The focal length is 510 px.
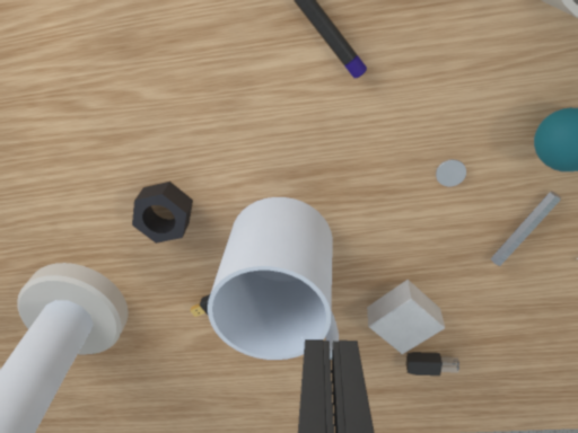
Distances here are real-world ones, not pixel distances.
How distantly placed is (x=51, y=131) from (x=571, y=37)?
0.348 meters

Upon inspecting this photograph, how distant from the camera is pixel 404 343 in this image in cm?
41.3

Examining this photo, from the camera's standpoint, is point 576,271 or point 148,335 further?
point 148,335

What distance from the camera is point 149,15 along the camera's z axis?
32.0 centimetres

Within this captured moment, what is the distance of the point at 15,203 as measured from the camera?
0.404 m

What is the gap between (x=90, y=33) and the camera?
0.329 m

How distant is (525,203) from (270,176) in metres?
0.184

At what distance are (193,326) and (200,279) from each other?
55mm

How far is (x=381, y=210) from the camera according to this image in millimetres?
379

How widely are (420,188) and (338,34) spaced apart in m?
0.125

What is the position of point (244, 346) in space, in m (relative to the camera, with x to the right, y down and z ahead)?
(-0.030, 0.089, 0.349)

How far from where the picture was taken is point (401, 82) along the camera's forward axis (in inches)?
12.96

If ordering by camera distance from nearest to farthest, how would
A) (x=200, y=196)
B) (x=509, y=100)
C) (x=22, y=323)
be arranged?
(x=509, y=100) < (x=200, y=196) < (x=22, y=323)

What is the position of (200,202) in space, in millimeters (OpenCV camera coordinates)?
(-67, -11, 389)

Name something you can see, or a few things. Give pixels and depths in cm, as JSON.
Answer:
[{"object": "plug", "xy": [430, 363], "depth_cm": 43.8}, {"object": "mug", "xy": [274, 298], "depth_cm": 39.9}, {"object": "ball", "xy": [559, 140], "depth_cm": 30.5}, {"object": "coin", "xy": [450, 173], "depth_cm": 35.7}, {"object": "nut", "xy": [155, 221], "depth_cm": 39.1}, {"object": "block", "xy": [404, 317], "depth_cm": 39.9}]

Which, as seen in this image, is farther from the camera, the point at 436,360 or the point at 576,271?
the point at 436,360

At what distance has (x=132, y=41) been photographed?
0.330 meters

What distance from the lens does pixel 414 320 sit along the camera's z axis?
400 mm
